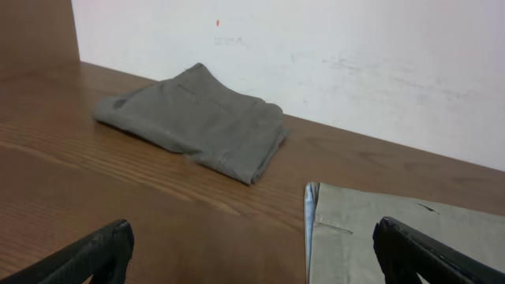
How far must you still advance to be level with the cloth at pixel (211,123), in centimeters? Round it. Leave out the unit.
34

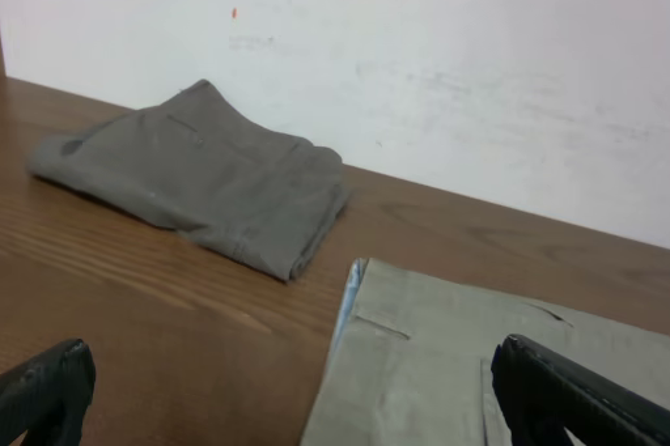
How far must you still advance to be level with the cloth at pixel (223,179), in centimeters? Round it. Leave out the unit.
34

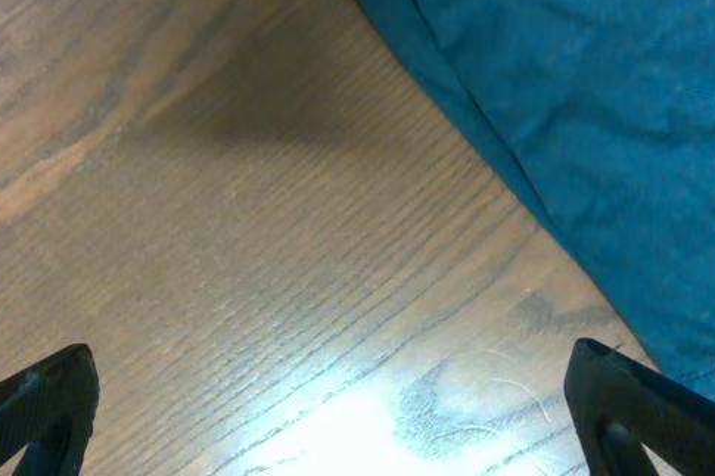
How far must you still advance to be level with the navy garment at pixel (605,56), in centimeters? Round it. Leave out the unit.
17

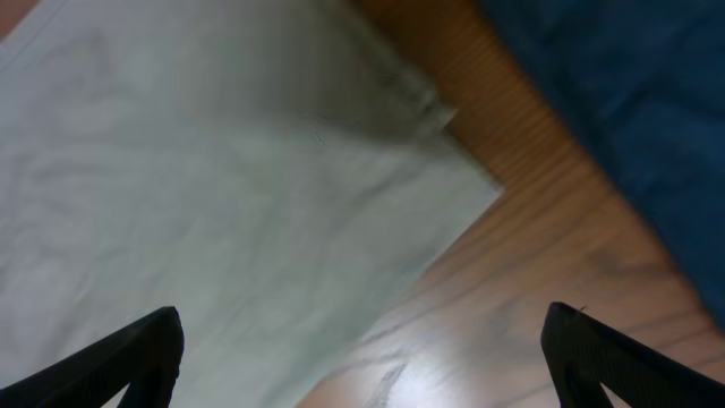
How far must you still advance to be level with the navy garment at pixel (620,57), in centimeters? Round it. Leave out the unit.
14

